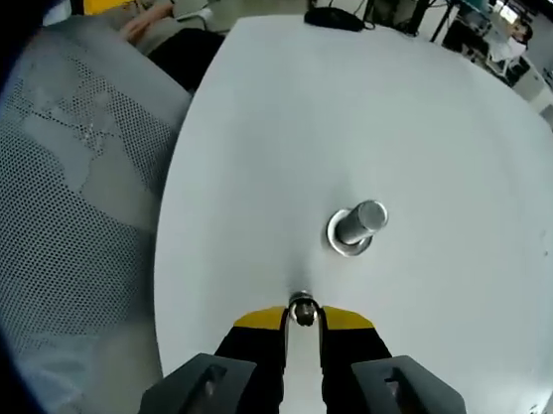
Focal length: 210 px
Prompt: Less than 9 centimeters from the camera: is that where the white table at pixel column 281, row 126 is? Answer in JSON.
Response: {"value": false}

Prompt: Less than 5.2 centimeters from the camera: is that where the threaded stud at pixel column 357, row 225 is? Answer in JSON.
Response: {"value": false}

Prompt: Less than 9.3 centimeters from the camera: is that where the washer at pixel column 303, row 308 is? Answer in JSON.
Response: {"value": false}

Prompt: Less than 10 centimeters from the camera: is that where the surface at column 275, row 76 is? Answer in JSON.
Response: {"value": false}

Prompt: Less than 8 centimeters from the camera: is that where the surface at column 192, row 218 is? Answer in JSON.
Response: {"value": false}

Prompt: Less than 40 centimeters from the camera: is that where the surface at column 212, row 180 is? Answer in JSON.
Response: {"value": true}

